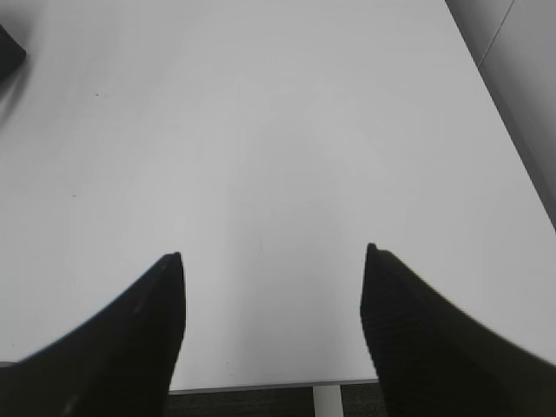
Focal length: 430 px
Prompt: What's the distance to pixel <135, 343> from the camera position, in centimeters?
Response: 7.9 centimeters

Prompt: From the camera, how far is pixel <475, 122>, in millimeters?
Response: 458 millimeters

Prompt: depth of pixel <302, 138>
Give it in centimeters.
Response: 43.5 centimeters

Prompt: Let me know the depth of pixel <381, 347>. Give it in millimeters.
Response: 106 millimeters

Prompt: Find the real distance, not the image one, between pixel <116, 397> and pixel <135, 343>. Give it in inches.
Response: 0.4 inches

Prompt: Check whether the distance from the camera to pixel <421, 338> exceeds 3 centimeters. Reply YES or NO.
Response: YES

